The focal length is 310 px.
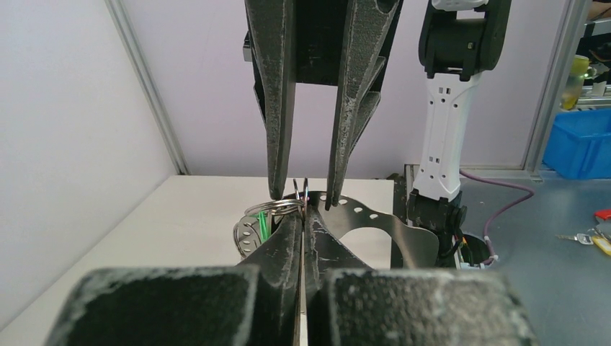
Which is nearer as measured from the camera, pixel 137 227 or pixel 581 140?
pixel 581 140

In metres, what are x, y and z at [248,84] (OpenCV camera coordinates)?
(-0.158, -0.243, 0.840)

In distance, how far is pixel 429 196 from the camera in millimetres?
499

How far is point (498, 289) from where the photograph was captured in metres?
0.033

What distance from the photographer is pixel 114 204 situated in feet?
2.683

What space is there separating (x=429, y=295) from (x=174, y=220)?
85.2 cm

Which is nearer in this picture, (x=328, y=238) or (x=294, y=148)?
(x=328, y=238)

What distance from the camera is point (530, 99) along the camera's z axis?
695 mm

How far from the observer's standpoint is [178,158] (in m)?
1.024

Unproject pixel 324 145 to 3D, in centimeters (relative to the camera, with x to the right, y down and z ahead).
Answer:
(5.0, -8.1, 89.0)

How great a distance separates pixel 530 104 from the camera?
2.300 ft

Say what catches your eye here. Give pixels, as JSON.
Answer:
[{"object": "wire ring", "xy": [277, 207]}]

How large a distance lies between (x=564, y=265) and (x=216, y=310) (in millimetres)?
688

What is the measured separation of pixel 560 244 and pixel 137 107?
3.454ft

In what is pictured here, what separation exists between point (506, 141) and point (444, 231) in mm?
401

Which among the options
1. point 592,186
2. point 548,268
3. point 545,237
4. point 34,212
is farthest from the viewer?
point 592,186

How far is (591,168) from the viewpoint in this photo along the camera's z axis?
685 mm

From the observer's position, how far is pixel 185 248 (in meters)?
0.705
